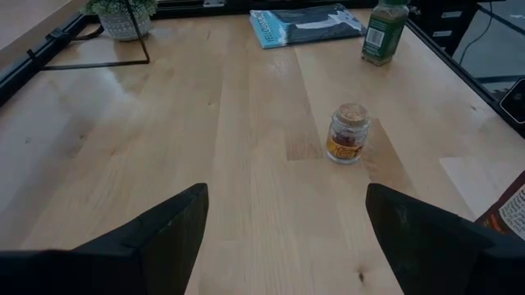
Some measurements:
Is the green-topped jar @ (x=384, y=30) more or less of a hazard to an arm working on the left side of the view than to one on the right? Less.
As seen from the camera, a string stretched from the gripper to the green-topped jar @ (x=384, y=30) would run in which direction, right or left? Right.
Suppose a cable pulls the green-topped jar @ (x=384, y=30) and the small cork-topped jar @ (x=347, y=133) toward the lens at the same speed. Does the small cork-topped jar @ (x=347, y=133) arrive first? Yes.
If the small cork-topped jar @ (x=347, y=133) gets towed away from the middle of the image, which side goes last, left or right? Left.
